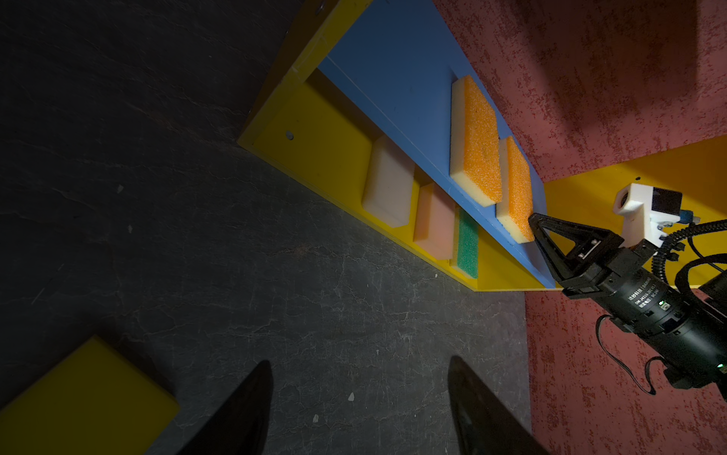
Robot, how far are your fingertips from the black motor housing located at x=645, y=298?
Around 334 mm, I'd say.

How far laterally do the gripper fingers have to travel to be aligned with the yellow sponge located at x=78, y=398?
For the yellow sponge located at x=78, y=398: 161 mm left.

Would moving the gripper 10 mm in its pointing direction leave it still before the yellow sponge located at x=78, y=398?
Yes

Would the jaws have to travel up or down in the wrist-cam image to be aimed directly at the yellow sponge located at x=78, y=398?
Nudge it down.

